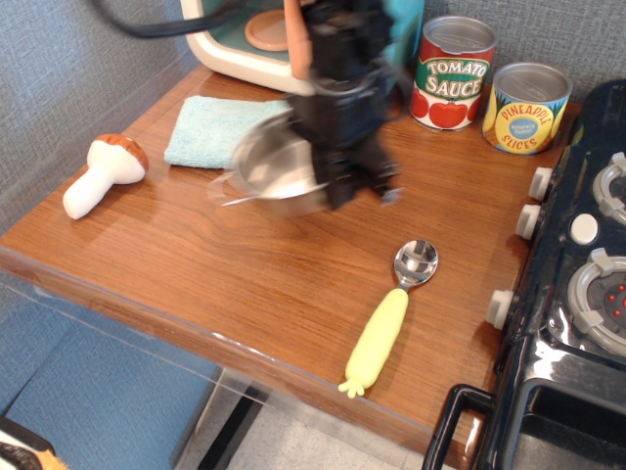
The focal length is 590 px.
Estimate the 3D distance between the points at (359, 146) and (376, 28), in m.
0.082
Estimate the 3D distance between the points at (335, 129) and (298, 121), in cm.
6.0
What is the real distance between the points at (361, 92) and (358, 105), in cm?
1.6
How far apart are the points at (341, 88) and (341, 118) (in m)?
0.021
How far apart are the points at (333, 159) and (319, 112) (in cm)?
4.0
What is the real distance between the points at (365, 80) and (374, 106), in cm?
2.8
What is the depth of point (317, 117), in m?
0.380
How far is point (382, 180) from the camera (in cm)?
37.3
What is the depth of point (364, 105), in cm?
36.7
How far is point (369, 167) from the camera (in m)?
0.369
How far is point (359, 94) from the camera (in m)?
0.347
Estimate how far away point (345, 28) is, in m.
0.324
